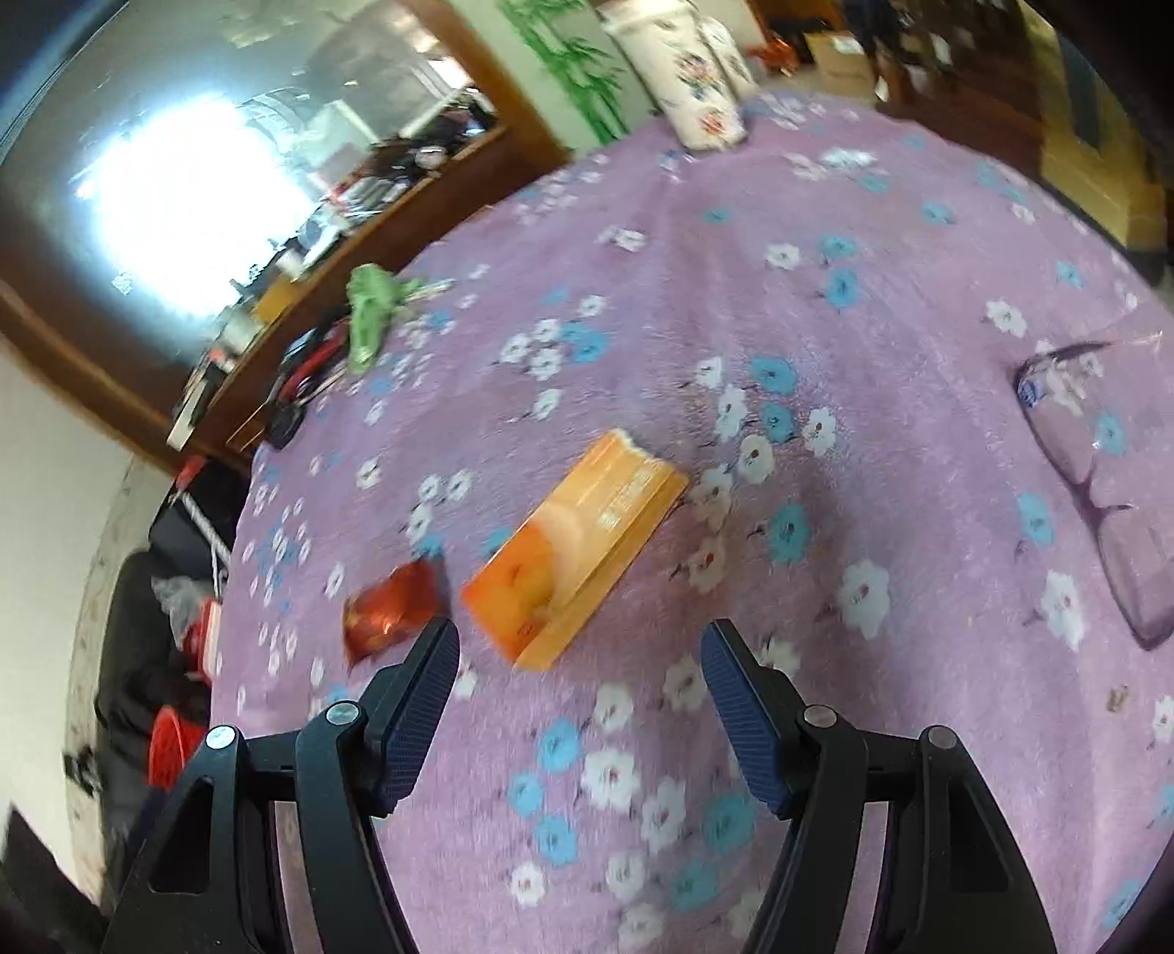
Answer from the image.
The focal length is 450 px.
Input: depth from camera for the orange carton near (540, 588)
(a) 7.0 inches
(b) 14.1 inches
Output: a
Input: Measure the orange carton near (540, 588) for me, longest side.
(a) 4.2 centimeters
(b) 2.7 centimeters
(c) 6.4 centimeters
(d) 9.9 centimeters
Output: d
